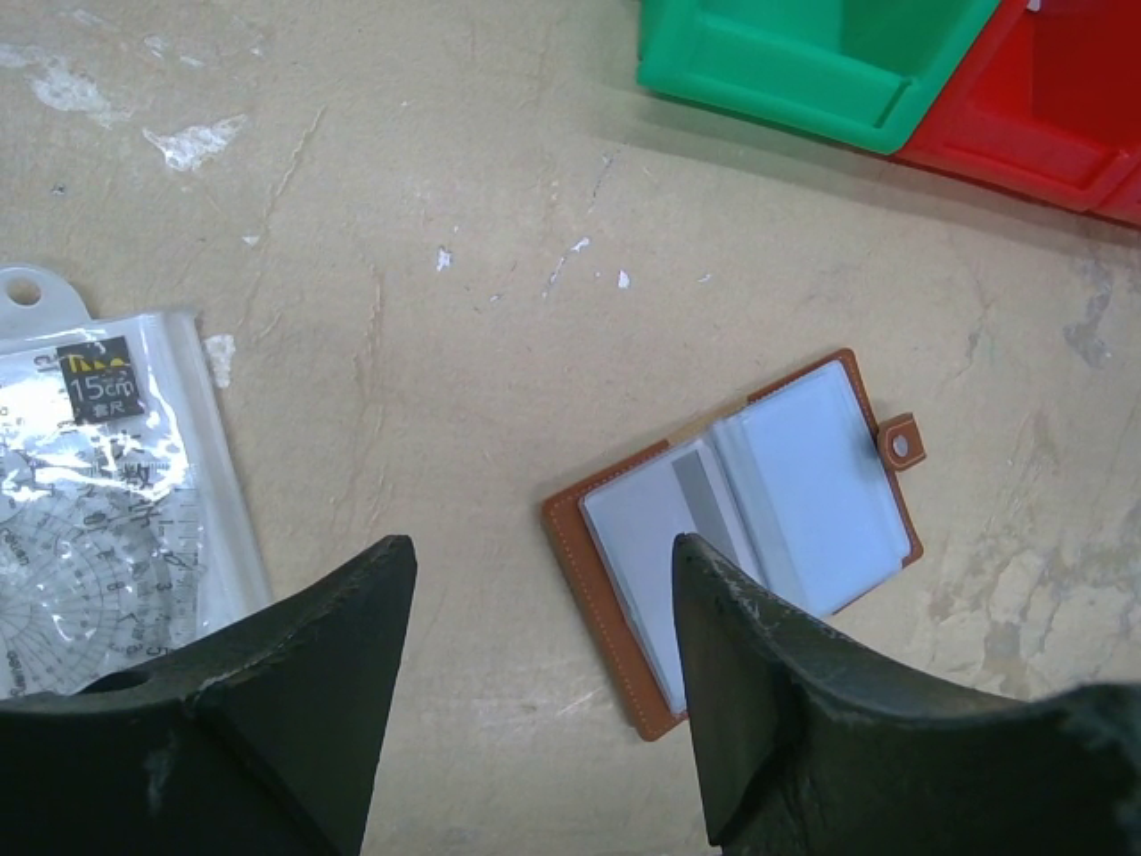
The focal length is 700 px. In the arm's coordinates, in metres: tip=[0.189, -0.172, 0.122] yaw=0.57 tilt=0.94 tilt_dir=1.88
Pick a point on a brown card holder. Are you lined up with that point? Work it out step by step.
Brown card holder: at (897, 437)
Where the gripper would land, going straight down: (451, 522)
Error right in the image: about 0.185 m
Error up in the image: about 0.033 m
Image right, in the arm's axes = (cos(yaw), sin(yaw)) = (cos(0.57), sin(0.57)) = (0.842, 0.540)
Image up, in the arm's axes = (-sin(yaw), cos(yaw)) = (-0.540, 0.842)
Move = error right * image right + error up * image up = 0.185 * (0.842, 0.540) + 0.033 * (-0.540, 0.842) = (0.138, 0.128) m
Target = tip + move = (0.189, -0.172) + (0.138, 0.128) = (0.327, -0.044) m
Length of the move = sqrt(0.138^2 + 0.128^2) = 0.188 m
Lined up (within 0.02 m)? 0.188 >= 0.02, so no
